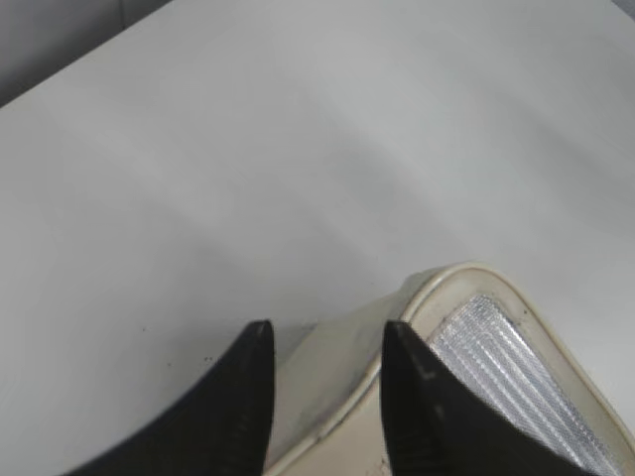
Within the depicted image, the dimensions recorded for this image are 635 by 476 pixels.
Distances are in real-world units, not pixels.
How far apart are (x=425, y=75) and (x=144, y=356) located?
0.304 meters

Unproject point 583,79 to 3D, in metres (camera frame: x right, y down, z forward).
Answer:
(0.251, -0.134, 0.464)

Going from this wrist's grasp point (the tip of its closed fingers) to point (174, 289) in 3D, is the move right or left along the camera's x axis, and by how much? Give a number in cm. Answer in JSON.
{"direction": "left", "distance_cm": 9.0}

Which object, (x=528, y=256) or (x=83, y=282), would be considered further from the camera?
(x=528, y=256)

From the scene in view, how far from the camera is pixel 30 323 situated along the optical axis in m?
0.271

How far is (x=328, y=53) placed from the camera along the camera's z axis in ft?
1.281

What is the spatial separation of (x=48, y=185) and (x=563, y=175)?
389 millimetres

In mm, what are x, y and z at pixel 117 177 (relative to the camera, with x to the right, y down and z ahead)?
(-126, -28, 310)

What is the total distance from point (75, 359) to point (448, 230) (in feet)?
0.852

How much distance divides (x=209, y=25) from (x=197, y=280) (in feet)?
0.637

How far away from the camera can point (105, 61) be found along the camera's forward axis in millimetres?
334

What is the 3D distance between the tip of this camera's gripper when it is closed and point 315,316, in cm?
19.7

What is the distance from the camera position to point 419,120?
39.3 cm

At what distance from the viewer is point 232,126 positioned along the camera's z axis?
1.132ft

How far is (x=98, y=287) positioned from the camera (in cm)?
28.6

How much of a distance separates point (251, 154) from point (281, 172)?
0.95 inches

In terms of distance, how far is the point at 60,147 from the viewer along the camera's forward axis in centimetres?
30.6

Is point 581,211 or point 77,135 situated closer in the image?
point 77,135

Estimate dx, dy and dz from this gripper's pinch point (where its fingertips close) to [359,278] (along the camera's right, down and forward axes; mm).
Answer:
(26, 3, 213)

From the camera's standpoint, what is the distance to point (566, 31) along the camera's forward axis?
48.0 centimetres

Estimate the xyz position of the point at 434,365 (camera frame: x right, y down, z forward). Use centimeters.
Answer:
(2.2, 2.8, 9.4)

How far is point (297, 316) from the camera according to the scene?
312mm

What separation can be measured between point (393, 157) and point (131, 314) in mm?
215

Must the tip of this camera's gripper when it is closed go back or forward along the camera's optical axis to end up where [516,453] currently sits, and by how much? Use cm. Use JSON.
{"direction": "back", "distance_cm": 5.3}
